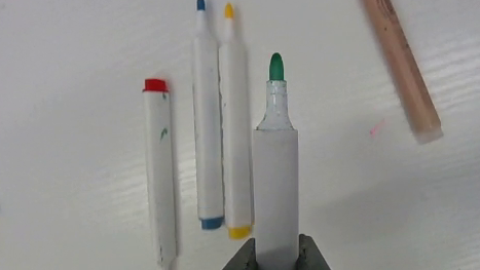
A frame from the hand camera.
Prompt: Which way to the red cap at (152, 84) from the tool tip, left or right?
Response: Easy: left.

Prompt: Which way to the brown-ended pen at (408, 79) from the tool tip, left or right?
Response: Easy: right.

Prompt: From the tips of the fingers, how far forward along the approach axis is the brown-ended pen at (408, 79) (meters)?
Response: The brown-ended pen at (408, 79): 0.072 meters.

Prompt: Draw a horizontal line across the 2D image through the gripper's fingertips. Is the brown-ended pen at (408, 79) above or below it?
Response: In the 2D image, the brown-ended pen at (408, 79) is above the gripper's fingertips.

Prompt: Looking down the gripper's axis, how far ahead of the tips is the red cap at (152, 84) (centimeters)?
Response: About 8.7 centimeters, forward only.

